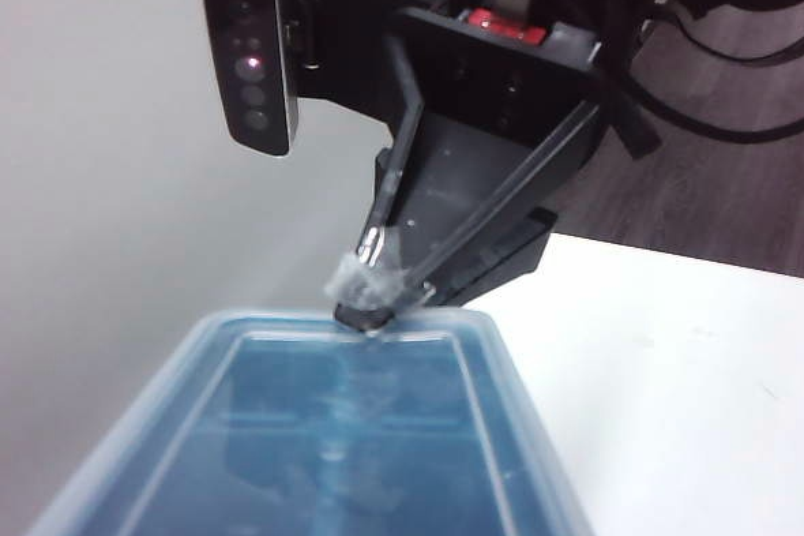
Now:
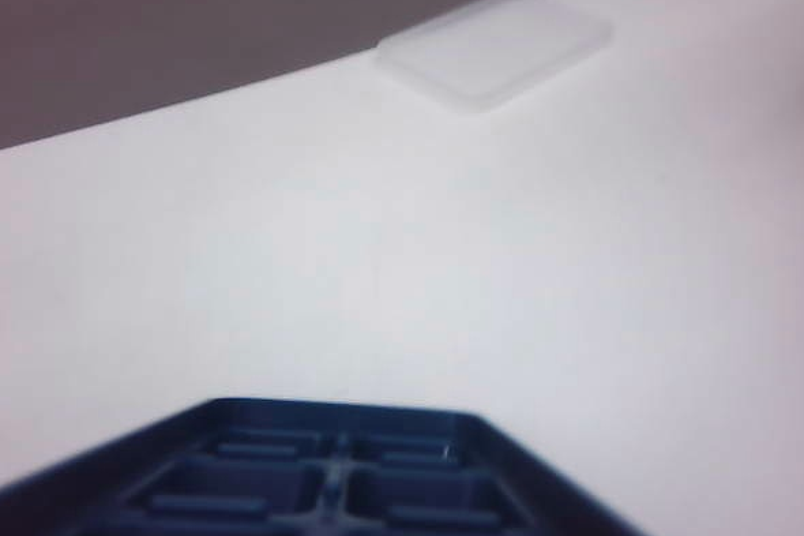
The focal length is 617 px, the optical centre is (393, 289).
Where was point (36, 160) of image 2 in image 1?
out of view
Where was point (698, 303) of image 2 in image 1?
out of view
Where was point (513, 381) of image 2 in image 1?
out of view
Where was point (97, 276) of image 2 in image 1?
out of view
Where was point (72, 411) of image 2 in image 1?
out of view
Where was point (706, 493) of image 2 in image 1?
out of view
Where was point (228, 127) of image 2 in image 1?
out of view
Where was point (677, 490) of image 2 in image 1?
out of view
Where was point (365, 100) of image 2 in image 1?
out of view
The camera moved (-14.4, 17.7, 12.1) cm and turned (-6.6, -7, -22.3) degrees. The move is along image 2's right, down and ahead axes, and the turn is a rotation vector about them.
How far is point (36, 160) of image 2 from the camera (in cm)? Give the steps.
In image 1: out of view, so can't triangulate
Estimated depth: about 23.3 cm
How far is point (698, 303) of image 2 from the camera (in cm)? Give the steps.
In image 1: out of view, so can't triangulate
Estimated depth: about 19.5 cm
